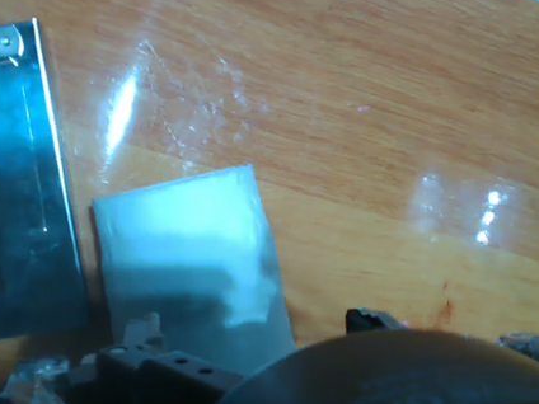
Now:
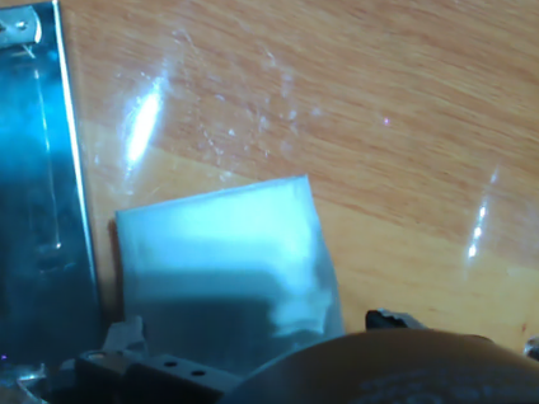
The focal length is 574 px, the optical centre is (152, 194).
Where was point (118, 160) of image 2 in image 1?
[95, 155]
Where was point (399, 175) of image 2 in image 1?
[336, 161]
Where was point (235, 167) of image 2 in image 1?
[196, 157]
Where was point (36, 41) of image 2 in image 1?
[19, 54]
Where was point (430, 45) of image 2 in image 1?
[360, 48]
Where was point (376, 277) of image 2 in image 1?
[318, 248]
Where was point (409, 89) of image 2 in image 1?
[343, 87]
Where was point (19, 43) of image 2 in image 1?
[5, 56]
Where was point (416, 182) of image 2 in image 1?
[350, 166]
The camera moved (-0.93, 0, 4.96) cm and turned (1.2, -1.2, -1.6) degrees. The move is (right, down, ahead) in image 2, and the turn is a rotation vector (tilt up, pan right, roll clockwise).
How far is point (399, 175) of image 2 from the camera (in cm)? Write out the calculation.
Match in image 1: (336, 161)
Lens distortion: small
Without the rotation = (336, 161) rotated by (-1.2, 1.2, 1.6) degrees = (350, 178)
Disparity in x = 350 − 399 = -49 px
Pixels from centre = 350 − 152 = 198 px
Depth = (focal length × move right − pixels from centre × move ahead) ÷ disparity = (574 × (-0.93) − 198 × 4.96) ÷ (-49) = (-533.82 − 982.08) ÷ (-49) = -1515.9 ÷ (-49) = 30.9 cm
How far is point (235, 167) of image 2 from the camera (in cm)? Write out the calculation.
Match in image 1: (196, 157)
Lens distortion: small
Without the rotation = (196, 157) rotated by (-1.2, 1.2, 1.6) degrees = (209, 170)
Disparity in x = 209 − 235 = -26 px
Pixels from centre = 209 − 152 = 57 px
Depth = (focal length × move right − pixels from centre × move ahead) ÷ disparity = (574 × (-0.93) − 57 × 4.96) ÷ (-26) = (-533.82 − 282.72) ÷ (-26) = -816.54 ÷ (-26) = 31.4 cm
